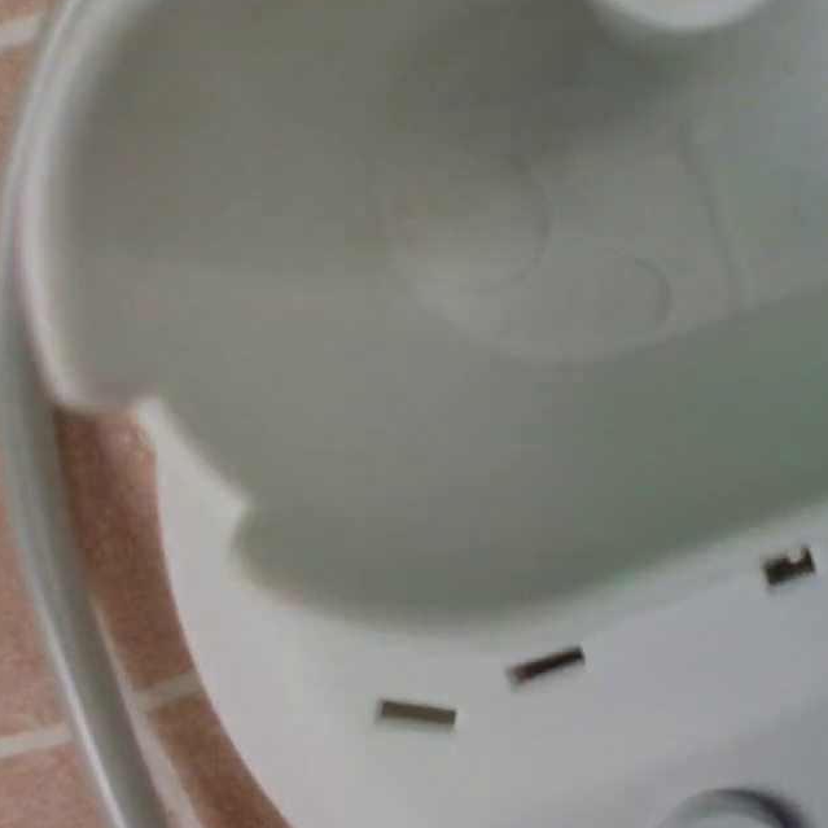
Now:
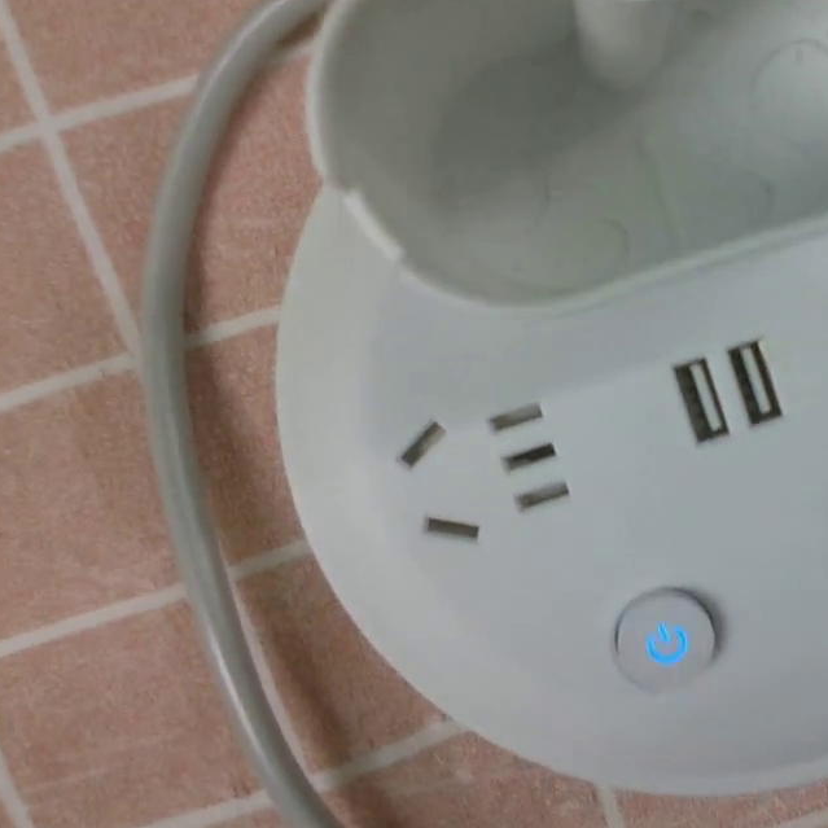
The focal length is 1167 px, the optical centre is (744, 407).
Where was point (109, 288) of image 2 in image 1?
out of view
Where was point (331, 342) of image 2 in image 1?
hidden
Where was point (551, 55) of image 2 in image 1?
[546, 5]
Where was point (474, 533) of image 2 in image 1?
[449, 720]
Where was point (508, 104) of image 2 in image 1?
[482, 84]
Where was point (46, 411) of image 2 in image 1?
out of view
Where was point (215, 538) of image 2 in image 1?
[109, 665]
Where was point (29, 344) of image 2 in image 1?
out of view
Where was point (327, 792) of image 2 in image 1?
out of view
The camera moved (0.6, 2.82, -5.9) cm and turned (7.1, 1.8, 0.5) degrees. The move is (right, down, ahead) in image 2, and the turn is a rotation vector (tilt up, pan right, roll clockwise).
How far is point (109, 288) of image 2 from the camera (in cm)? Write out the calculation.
In image 1: out of view, so can't triangulate
Depth ≈ 19.5 cm
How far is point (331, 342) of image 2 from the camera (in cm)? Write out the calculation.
In image 1: hidden, so can't triangulate
Depth ≈ 17.2 cm
